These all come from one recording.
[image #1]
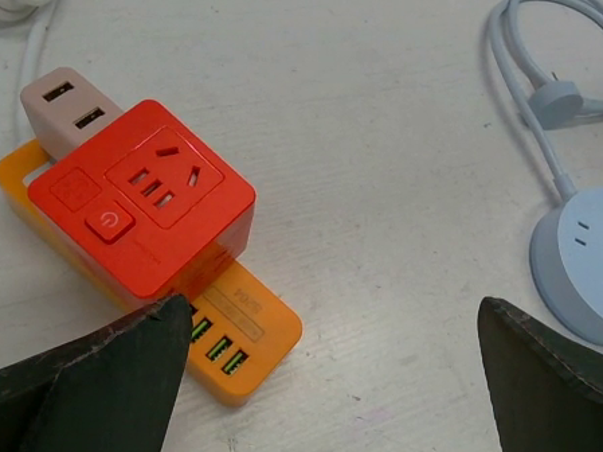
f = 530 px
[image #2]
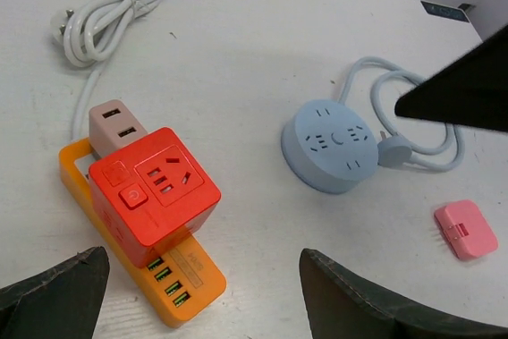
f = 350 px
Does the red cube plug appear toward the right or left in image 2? Left
